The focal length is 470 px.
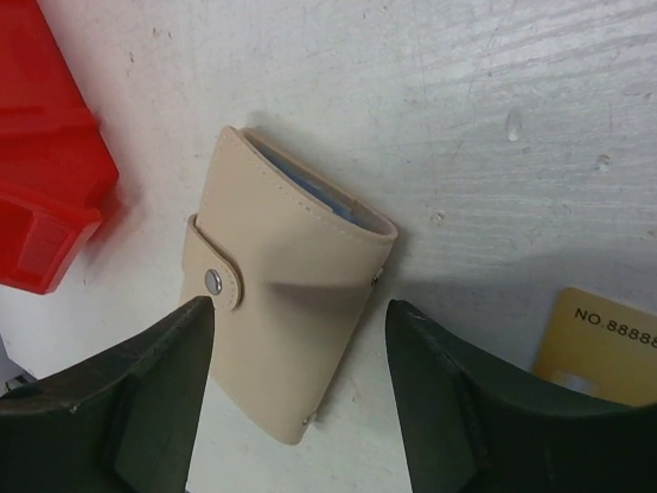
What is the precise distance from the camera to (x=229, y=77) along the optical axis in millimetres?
172

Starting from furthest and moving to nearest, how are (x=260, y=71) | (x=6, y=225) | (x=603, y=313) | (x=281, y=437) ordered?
(x=6, y=225) → (x=281, y=437) → (x=260, y=71) → (x=603, y=313)

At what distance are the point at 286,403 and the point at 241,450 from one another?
0.09m

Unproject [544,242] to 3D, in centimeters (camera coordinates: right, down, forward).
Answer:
(5.3, -0.1, 11.6)

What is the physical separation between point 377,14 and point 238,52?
5.9 centimetres

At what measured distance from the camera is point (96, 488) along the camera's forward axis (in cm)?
6.4

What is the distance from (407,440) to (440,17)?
10.7 centimetres

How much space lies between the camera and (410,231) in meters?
0.14

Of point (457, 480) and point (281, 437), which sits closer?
point (457, 480)

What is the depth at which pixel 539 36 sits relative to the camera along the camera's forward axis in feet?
0.34

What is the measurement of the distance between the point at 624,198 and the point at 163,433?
110mm

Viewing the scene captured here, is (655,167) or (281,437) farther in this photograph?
(281,437)

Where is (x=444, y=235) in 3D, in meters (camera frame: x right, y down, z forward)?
(0.032, -0.003, 0.133)

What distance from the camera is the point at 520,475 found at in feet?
0.20

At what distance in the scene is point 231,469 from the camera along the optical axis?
258 mm

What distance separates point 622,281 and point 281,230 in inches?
3.61

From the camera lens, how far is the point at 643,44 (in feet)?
0.31

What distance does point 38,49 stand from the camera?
24.3 centimetres

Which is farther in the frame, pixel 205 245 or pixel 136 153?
pixel 136 153

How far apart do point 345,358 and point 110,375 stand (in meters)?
0.10

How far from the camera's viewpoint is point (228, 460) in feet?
0.85

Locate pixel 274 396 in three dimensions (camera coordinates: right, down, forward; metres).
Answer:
(-0.021, 0.057, 0.177)

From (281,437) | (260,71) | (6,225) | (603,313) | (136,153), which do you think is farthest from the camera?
(6,225)
